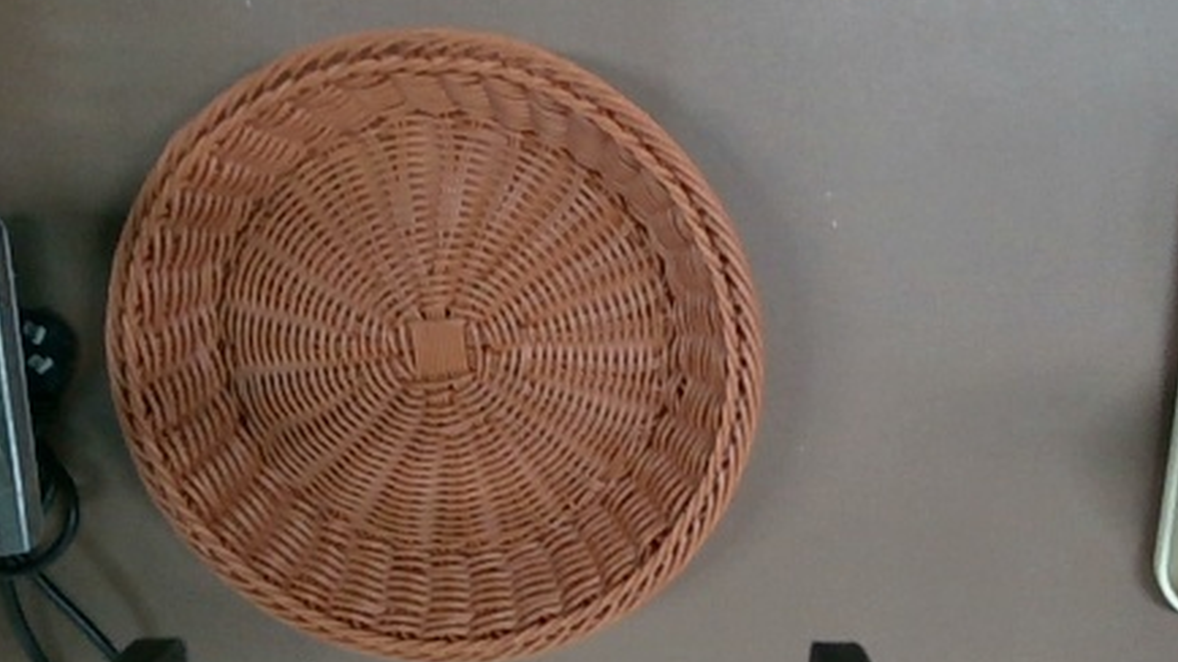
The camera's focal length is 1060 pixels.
> what is distance of the basket to the camera
Round it. Say it as you would aloud.
fifty-one centimetres
> In the real world, how wide is the basket? Round it. Say it as you would aloud.
twenty-nine centimetres
